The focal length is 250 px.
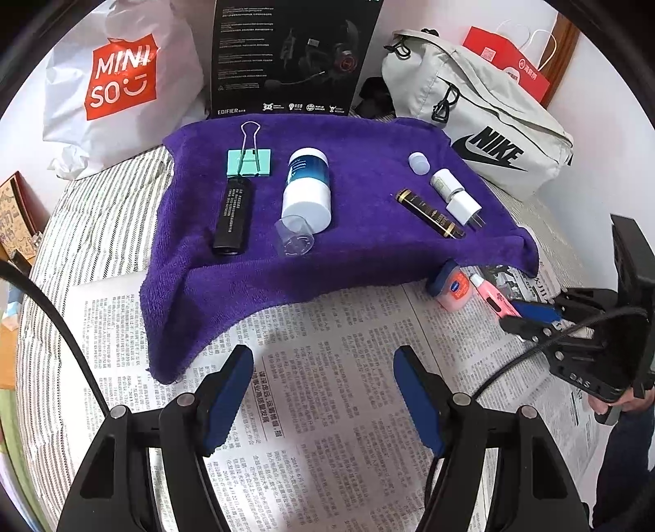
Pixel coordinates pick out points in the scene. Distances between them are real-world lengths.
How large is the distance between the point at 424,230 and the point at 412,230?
0.047 feet

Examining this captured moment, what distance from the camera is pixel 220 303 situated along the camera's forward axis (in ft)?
0.447

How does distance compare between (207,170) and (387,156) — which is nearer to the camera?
(207,170)

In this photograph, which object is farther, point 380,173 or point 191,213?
point 380,173

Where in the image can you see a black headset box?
(290, 57)

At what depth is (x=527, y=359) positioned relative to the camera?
17.3cm

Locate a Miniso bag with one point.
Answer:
[122, 77]

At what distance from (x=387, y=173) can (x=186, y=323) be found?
24.9cm

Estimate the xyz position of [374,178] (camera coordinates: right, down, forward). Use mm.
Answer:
(55, -113, 249)

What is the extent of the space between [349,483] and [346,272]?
13.0 cm

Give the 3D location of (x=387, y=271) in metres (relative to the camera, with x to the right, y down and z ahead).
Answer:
(0.044, -0.009, 0.170)

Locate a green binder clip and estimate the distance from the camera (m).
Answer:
(248, 162), 0.210 m

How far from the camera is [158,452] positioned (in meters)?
0.098

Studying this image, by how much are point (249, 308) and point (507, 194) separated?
0.458m

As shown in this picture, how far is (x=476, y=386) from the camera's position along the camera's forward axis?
0.154 meters

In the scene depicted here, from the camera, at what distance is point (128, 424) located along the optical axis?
0.055 meters

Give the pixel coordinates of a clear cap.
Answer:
[295,238]

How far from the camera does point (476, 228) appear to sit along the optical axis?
23.4cm

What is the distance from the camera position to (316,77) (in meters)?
0.261

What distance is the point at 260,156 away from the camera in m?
0.211

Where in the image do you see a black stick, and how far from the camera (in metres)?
[233, 216], 0.175 metres

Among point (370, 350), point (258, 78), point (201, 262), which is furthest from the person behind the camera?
point (258, 78)
